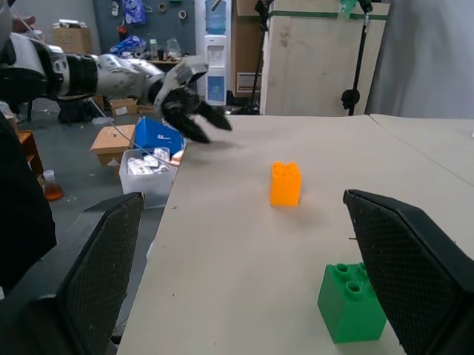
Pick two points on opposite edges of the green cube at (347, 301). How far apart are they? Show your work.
Actual size ≈ 5.1 cm
Endpoints: (332, 264), (364, 341)
Apparent size = √((364 - 332)² + (341 - 264)²) = 83 px
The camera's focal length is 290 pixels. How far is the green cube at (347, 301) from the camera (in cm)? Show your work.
Distance from the camera = focal length × actual size / apparent size = 290 × 5.1 / 83 = 17.8 cm
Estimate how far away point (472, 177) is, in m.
0.41
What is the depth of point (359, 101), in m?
1.22
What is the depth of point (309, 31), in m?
1.09
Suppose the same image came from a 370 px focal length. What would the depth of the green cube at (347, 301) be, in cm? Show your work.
Distance from the camera = focal length × actual size / apparent size = 370 × 5.1 / 83 = 22.7 cm
